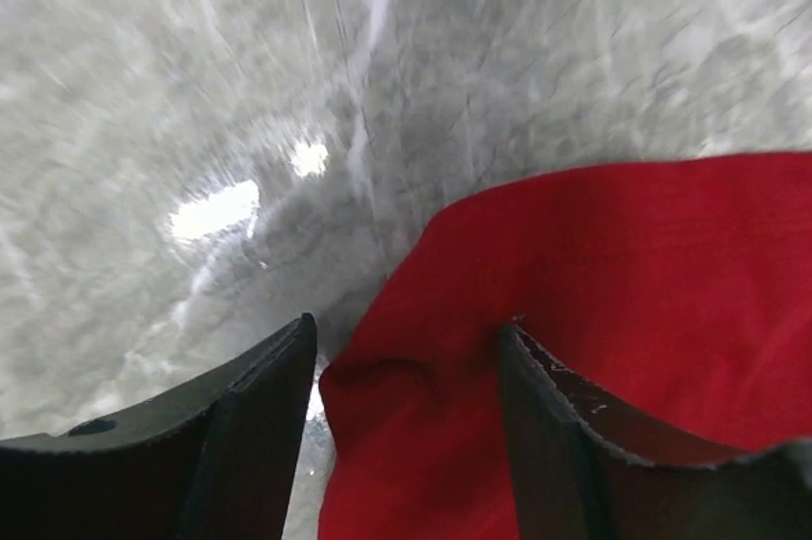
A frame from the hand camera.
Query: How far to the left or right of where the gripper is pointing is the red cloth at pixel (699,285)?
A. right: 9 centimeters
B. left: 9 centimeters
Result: A
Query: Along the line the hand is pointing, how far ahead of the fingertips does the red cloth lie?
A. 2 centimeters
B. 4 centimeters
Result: A
